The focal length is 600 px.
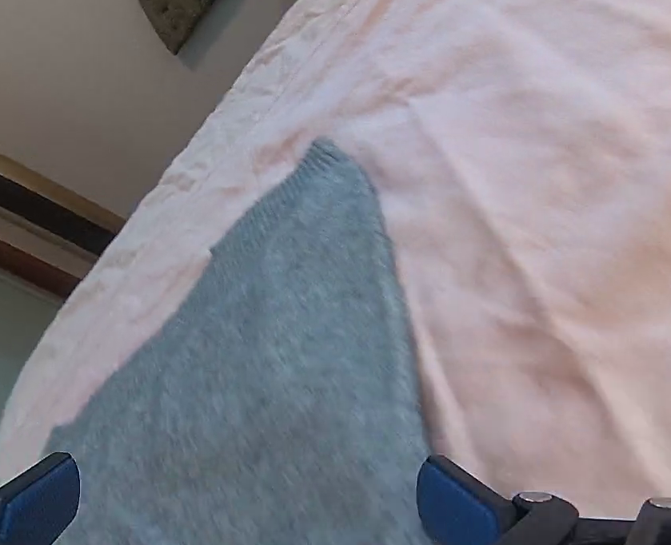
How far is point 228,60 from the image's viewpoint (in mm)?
1337

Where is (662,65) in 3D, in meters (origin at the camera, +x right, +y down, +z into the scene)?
(0.113, -0.072, 0.172)

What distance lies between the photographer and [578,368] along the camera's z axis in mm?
155

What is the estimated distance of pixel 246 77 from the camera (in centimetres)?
58.9

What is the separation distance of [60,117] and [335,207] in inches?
50.13

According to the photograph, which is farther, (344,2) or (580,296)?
(344,2)

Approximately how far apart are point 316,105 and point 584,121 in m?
0.233

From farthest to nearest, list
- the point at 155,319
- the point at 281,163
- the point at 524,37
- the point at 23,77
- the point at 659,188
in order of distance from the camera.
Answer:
the point at 23,77 → the point at 155,319 → the point at 281,163 → the point at 524,37 → the point at 659,188

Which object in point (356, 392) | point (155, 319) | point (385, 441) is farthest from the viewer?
point (155, 319)

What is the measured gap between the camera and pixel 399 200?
26.4 cm

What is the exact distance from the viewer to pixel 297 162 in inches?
14.95

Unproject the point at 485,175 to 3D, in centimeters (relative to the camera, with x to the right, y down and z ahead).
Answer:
(5.8, -3.8, 22.2)

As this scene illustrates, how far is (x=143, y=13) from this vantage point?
4.030ft

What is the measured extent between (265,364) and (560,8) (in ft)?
0.683

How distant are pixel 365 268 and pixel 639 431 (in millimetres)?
142

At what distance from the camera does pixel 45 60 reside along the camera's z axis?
123.3cm

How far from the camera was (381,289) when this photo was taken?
23.6 centimetres

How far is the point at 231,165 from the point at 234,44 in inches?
37.88

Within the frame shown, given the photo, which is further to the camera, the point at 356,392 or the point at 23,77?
the point at 23,77

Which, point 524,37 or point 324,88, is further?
point 324,88

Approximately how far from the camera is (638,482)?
4.92 inches

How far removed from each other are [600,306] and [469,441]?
0.057 m

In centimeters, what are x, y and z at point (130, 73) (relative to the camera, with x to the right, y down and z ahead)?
(-47.2, -48.3, 130.5)
